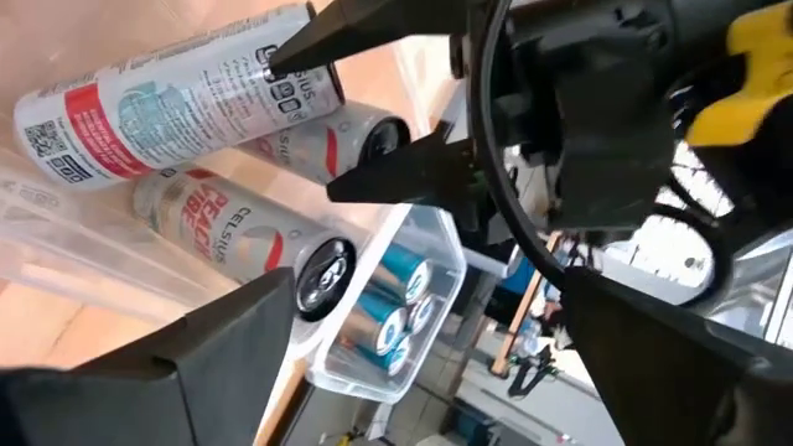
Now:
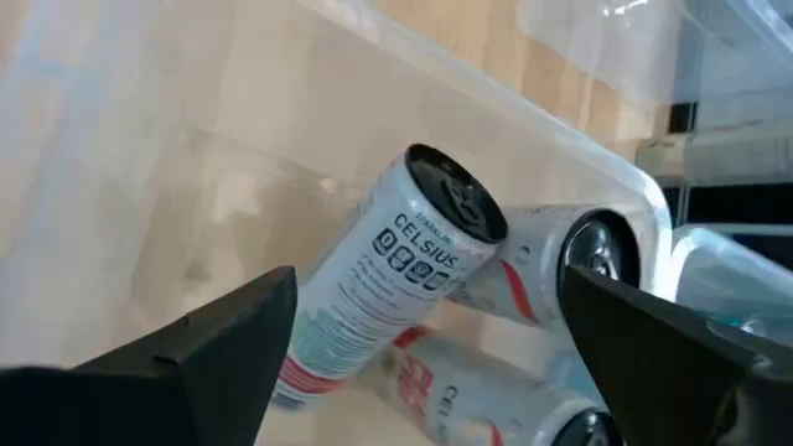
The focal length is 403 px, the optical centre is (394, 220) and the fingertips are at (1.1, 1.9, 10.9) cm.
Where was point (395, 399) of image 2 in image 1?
[175, 218]
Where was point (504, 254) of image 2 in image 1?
[331, 121]
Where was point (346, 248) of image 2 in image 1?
[226, 44]
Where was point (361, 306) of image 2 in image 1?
[217, 98]
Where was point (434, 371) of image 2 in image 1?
[228, 197]
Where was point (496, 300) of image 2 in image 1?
[307, 158]
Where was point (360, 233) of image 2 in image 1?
[246, 39]
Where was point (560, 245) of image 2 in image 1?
[371, 127]
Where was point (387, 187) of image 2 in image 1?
[286, 17]
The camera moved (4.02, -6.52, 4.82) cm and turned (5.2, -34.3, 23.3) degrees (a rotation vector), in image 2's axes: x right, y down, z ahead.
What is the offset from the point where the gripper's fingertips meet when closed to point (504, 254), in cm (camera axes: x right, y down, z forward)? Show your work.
Same point in image 1: (331, 121)
Lens distortion: small
Corrected for the turn = (331, 121) rotated by (-5.2, 34.3, -23.3) degrees = (547, 137)
Disparity in y = 137 − 254 = -117 px
Pixels from centre = 137 − 220 = -83 px
Depth = (focal length × move down − pixels from centre × move ahead) ÷ disparity = (403 × (-6.52) − (-83) × 4.82) ÷ (-117) = (-2627.56 − (-400.06)) ÷ (-117) = -2227.5 ÷ (-117) = 19.0 cm
Right of the camera = (x − centre x) × depth ÷ focal length = (504 − 394) × 19.0 ÷ 403 = 5.2 cm
Down from the camera = (y − centre y) × depth ÷ focal length = (254 − 220) × 19.0 ÷ 403 = 1.6 cm
From the fingertips = (right, down, depth) − fingertips = (5.2, 1.6, 19.0) − (1.1, 1.9, 10.9) = (4.1, -0.3, 8.1) cm
Between the fingers? no
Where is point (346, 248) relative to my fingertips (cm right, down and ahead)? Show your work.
Same point in image 1: (226, 44)
Lens distortion: small
Corrected for the turn = (226, 44) rotated by (-5.2, 34.3, -23.3) degrees = (430, 125)
Disparity in y = 125 − 248 = -123 px
Pixels from centre = 125 − 220 = -95 px
Depth = (focal length × move down − pixels from centre × move ahead) ÷ disparity = (403 × (-6.52) − (-95) × 4.82) ÷ (-123) = (-2627.56 − (-457.9)) ÷ (-123) = -2169.66 ÷ (-123) = 17.6 cm
Right of the camera = (x − centre x) × depth ÷ focal length = (346 − 394) × 17.6 ÷ 403 = -2.1 cm
Down from the camera = (y − centre y) × depth ÷ focal length = (248 − 220) × 17.6 ÷ 403 = 1.2 cm
From the fingertips = (right, down, depth) − fingertips = (-2.1, 1.2, 17.6) − (1.1, 1.9, 10.9) = (-3.2, -0.7, 6.7) cm
Between the fingers? no
